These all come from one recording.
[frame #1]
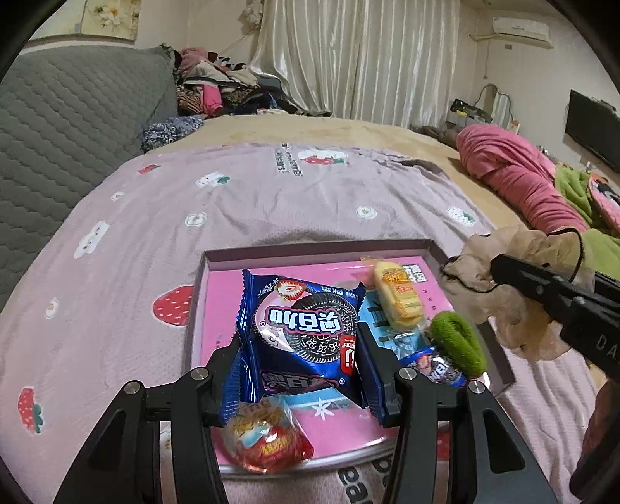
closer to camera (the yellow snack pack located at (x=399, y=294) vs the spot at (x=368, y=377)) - the spot at (x=368, y=377)
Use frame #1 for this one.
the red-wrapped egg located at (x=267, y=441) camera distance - 4.6 in
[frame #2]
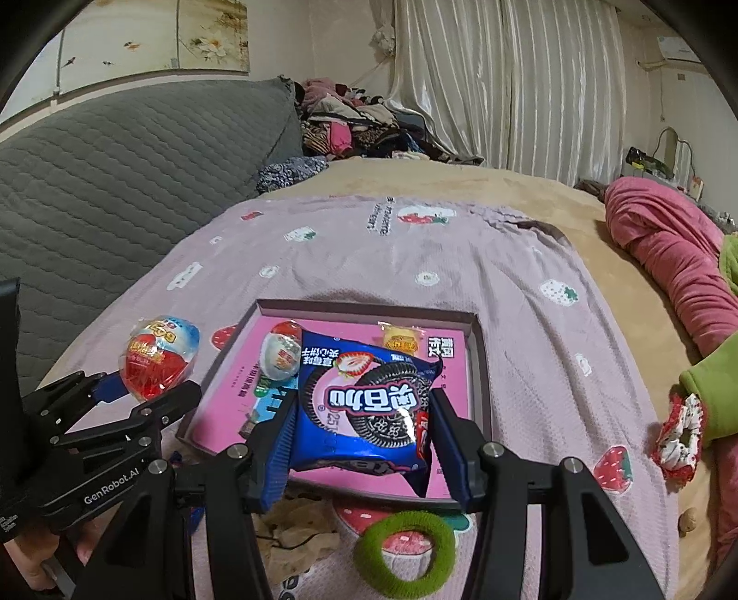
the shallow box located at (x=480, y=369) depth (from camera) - 11.4 in
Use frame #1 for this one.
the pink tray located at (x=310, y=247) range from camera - 11.2 in
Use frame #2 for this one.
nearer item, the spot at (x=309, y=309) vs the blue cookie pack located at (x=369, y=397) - the blue cookie pack located at (x=369, y=397)
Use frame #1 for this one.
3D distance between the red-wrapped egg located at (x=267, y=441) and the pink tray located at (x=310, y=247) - 8.4 in
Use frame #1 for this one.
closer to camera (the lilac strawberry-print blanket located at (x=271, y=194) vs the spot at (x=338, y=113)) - the lilac strawberry-print blanket located at (x=271, y=194)
